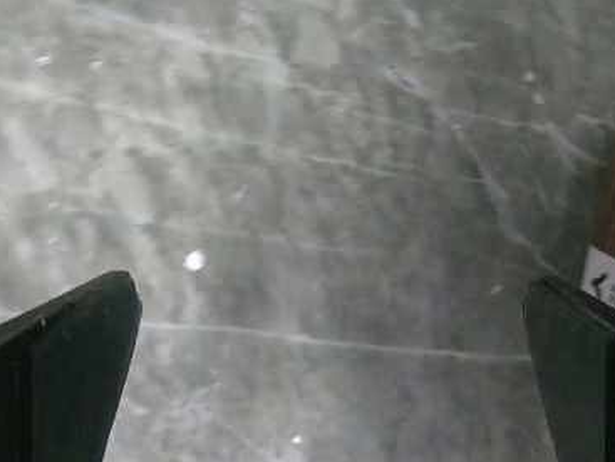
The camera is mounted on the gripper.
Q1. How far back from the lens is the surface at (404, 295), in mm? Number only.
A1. 274

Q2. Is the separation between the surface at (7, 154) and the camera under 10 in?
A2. Yes

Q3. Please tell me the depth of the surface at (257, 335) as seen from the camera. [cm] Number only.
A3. 26.3

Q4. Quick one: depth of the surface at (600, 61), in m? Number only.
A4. 0.255

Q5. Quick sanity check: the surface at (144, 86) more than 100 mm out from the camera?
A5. Yes

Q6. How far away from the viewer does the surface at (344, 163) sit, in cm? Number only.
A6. 24.4

